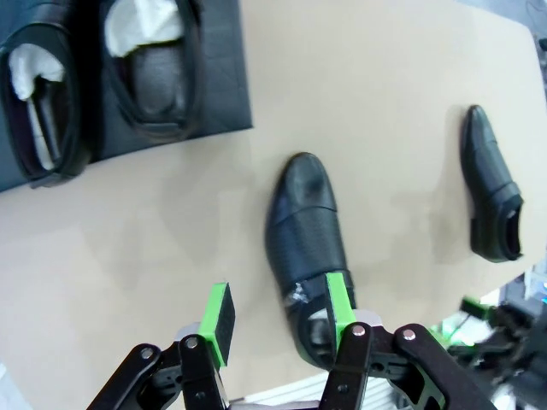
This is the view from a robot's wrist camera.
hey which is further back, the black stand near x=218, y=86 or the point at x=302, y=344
The point at x=302, y=344.
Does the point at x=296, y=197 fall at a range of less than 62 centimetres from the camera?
Yep.
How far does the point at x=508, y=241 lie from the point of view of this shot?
Roughly 41.2 centimetres from the viewpoint.
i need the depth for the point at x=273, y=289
I'd estimate 40.6 centimetres.
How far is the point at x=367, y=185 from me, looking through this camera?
Looks like 41.7 centimetres.
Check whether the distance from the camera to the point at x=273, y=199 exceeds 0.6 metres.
Nope.
